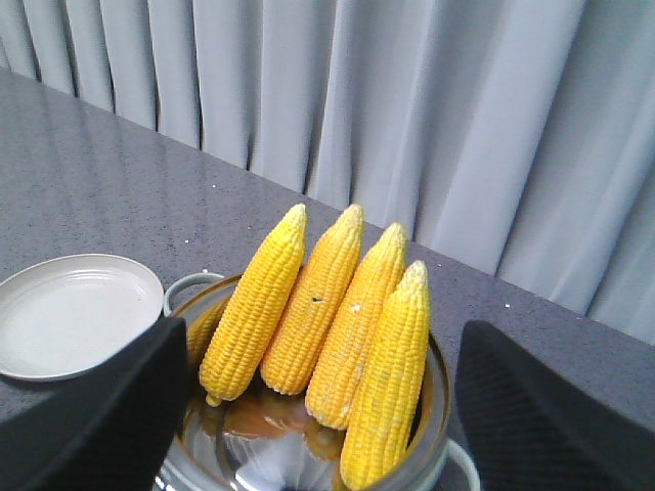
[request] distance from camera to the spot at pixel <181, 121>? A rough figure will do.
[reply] Approximately 974 millimeters.
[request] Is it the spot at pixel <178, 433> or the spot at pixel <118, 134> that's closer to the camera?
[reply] The spot at pixel <178, 433> is nearer the lens.
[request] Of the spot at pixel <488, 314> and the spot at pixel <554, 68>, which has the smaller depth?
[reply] The spot at pixel <554, 68> is nearer.
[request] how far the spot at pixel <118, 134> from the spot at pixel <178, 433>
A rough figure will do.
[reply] The distance is about 792 millimeters.
